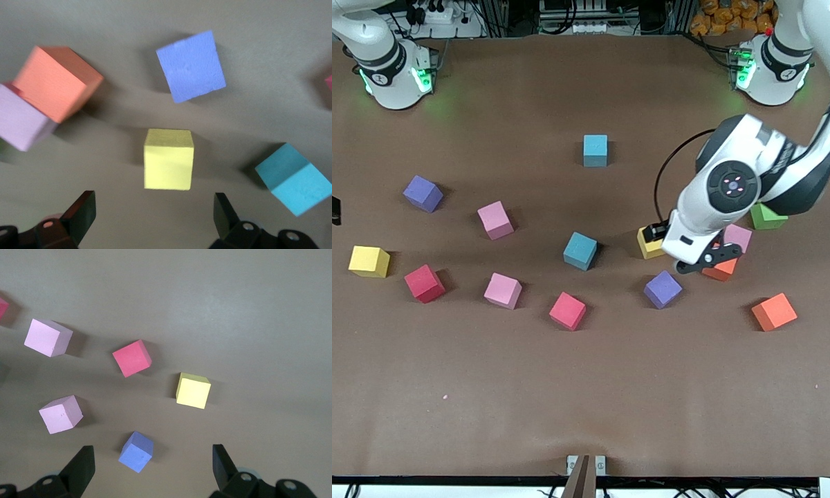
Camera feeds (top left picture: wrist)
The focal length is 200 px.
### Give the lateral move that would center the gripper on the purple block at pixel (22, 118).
left: 15.5 cm

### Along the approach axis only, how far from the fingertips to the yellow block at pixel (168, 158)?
7.9 cm

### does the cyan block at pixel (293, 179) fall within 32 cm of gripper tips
yes

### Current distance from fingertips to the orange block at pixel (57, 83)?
16.0 cm

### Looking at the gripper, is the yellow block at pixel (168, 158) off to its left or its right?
right

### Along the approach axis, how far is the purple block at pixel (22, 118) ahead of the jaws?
6.8 cm

